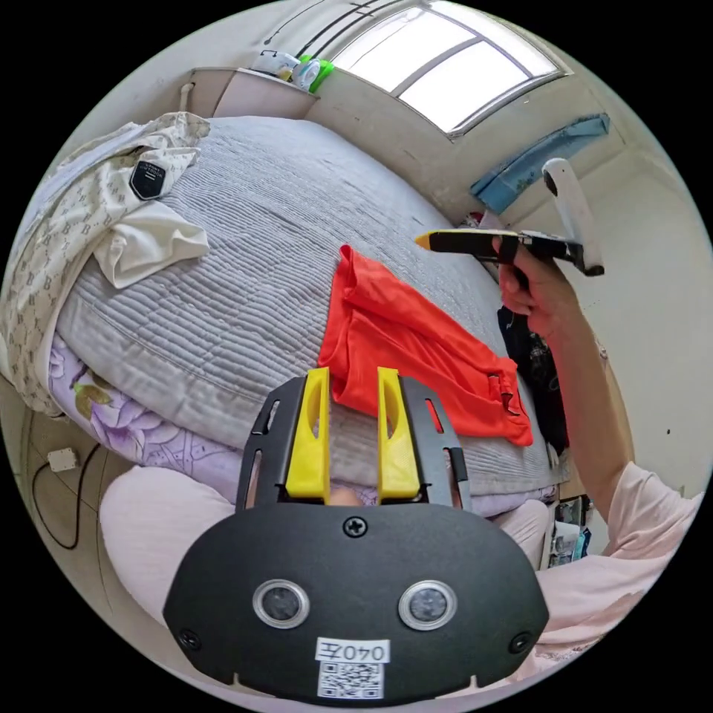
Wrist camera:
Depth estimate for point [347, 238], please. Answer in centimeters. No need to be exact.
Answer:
37 centimeters
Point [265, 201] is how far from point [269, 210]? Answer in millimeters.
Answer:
34 millimeters
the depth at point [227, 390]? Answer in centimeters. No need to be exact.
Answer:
15 centimeters
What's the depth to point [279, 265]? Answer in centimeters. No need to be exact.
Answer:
23 centimeters
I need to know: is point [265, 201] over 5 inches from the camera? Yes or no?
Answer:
Yes
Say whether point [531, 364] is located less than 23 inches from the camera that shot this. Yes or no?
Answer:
No
